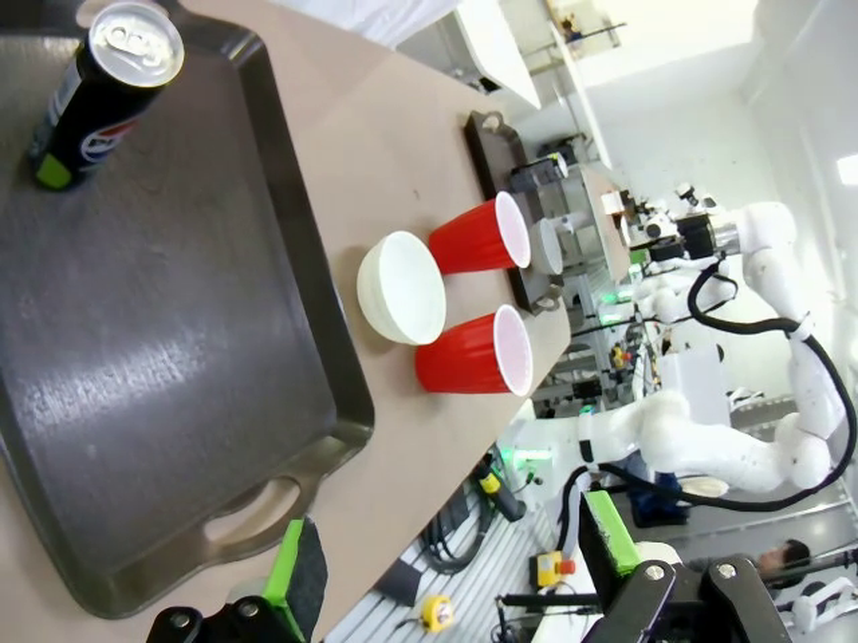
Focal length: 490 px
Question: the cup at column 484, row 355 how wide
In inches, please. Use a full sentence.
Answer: The cup at column 484, row 355 is approximately 3.0 inches in width.

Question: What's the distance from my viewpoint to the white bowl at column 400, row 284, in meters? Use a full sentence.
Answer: Looking through the camera, the white bowl at column 400, row 284 is about 0.466 meters away.

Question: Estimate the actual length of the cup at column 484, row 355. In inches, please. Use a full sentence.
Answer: Based on the photo, the length of the cup at column 484, row 355 is estimated at 5.1 inches.

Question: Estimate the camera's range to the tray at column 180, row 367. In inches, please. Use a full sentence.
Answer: The camera sees the tray at column 180, row 367 at a depth of 11.2 inches.

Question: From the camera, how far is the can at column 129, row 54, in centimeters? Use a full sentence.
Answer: Measured from the camera, the can at column 129, row 54 is 16.0 centimeters away.

